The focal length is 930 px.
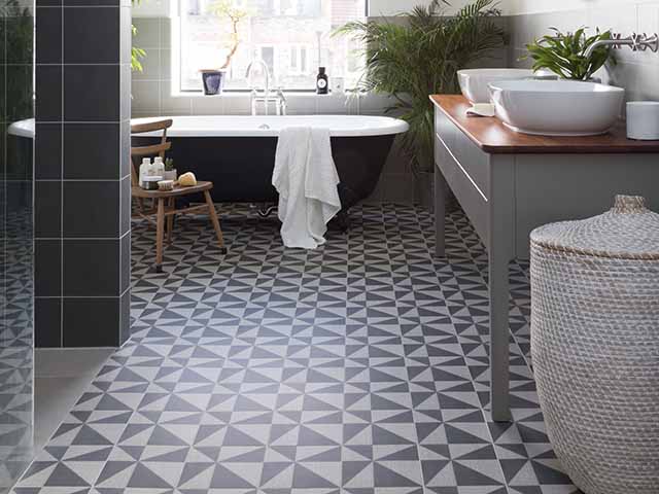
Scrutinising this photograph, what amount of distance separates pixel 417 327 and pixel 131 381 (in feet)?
4.28

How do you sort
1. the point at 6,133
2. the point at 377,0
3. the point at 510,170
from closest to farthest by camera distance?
the point at 6,133 < the point at 510,170 < the point at 377,0

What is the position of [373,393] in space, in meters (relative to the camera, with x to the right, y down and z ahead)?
(0.16, 0.52, 3.30)

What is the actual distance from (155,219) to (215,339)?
103 inches

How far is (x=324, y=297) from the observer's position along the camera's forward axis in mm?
4590

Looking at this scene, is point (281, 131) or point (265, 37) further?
point (265, 37)

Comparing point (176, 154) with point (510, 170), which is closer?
point (510, 170)

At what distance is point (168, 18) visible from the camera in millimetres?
7176

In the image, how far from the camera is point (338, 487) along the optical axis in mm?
2576

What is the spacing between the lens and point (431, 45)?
21.7ft

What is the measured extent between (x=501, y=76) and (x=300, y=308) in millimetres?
1477

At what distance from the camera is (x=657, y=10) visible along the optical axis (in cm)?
341

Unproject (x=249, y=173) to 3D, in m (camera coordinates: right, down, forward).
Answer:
(-0.51, -0.47, 5.96)

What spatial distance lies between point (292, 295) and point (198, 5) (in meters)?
3.79

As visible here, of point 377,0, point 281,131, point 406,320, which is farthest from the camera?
point 377,0

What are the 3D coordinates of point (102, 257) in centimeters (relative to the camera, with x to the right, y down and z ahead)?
(-91, 4, 371)

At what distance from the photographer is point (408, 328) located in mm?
4070

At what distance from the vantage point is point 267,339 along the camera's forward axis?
394cm

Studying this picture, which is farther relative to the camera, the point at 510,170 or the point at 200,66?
the point at 200,66

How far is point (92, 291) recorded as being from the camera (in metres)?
3.73

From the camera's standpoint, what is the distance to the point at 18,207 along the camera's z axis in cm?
244

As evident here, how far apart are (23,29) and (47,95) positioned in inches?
50.0

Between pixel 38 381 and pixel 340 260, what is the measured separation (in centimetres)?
229
